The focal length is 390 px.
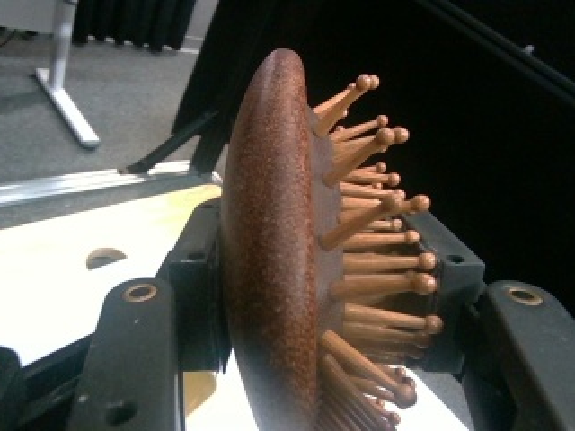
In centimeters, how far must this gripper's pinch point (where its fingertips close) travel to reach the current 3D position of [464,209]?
110.7

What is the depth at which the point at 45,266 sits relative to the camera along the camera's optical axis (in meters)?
0.400

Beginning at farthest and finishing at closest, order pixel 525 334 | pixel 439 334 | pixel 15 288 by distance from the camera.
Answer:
pixel 15 288 → pixel 439 334 → pixel 525 334

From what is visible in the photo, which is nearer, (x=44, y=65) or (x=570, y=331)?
(x=570, y=331)

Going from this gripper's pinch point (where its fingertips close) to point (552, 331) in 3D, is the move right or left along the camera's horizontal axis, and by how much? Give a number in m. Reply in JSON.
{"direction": "right", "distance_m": 0.037}

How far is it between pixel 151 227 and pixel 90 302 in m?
0.151

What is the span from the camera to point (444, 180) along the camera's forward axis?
1120 mm

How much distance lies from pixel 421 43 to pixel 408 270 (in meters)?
1.160

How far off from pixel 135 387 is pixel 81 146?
161.3 centimetres

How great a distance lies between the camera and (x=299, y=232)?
6.9 centimetres

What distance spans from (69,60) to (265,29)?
109.3 centimetres

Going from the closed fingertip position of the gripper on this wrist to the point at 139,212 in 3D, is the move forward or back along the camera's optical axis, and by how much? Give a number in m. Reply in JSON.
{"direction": "forward", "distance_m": 0.408}

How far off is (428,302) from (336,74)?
50.89 inches

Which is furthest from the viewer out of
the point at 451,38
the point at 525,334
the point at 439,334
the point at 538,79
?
the point at 451,38

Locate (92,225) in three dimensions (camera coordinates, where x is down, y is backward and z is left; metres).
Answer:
(0.012, -0.469, 0.240)

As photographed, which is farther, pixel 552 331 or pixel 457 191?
pixel 457 191

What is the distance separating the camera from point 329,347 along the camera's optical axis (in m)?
0.077

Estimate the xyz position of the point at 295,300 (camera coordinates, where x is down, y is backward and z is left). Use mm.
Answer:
(14, -66, -1)

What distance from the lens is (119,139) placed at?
5.178 ft

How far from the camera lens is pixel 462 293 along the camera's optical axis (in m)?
0.080

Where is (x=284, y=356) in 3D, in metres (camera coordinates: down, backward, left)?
(0.023, -0.065, 0.001)

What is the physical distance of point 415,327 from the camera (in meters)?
0.081

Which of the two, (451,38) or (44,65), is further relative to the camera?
(44,65)

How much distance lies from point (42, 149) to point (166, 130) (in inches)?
21.93

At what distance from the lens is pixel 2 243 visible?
39.6 cm

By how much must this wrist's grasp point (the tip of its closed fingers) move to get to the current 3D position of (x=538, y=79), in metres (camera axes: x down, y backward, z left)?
(-0.320, -0.802, -0.571)

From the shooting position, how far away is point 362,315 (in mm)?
83
